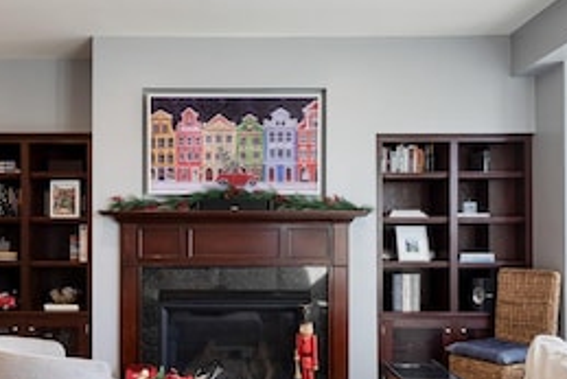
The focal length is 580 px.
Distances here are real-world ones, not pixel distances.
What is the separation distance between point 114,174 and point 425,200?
2.38 meters

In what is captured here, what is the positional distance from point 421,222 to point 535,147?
0.97m

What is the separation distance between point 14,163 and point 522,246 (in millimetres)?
3991

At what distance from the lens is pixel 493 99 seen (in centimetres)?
450

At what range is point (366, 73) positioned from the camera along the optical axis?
4.41m

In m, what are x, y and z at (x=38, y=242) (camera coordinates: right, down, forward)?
(-2.03, 0.44, 4.56)

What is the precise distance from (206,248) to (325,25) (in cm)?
174

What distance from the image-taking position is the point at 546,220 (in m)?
4.32

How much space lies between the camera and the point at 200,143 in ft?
13.9

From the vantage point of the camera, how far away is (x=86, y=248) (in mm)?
4250

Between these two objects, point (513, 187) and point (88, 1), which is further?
point (513, 187)

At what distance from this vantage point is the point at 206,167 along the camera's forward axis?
421 cm

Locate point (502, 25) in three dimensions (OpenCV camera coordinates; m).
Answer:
(1.48, -1.10, 4.31)

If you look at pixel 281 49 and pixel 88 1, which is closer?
pixel 88 1

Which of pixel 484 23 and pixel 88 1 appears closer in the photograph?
pixel 88 1

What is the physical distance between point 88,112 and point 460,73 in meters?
2.90

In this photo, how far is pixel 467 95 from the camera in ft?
14.7

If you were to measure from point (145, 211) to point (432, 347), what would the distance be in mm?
2342

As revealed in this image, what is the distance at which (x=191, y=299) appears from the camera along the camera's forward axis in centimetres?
399

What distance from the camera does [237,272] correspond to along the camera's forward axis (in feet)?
13.3

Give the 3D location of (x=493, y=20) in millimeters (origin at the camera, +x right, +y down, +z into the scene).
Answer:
(1387, -1109, 4219)
